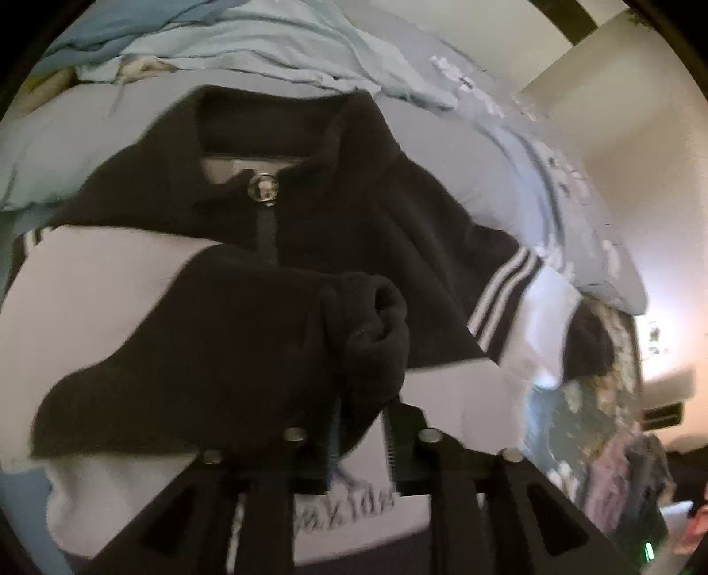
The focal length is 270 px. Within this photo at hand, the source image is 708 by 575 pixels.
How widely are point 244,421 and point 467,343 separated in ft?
0.48

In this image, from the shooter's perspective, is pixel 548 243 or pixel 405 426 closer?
pixel 405 426

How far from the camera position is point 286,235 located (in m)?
0.15

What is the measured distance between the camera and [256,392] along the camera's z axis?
119mm

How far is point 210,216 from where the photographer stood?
0.14 meters

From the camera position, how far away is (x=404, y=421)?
88 millimetres

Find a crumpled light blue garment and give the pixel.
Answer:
(248,40)

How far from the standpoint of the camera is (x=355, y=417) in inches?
4.26

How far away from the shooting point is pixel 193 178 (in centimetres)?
13.0

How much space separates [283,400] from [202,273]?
7.9cm

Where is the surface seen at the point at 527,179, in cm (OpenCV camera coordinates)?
(19.2, -14.8, 23.8)

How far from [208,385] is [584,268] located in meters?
0.43

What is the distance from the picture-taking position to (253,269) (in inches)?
5.24

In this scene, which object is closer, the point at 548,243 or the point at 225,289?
the point at 225,289

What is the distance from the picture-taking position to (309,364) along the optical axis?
121mm

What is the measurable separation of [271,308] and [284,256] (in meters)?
0.04

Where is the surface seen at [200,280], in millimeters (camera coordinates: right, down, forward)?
(-83, -16, 127)

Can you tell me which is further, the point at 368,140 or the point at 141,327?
the point at 368,140
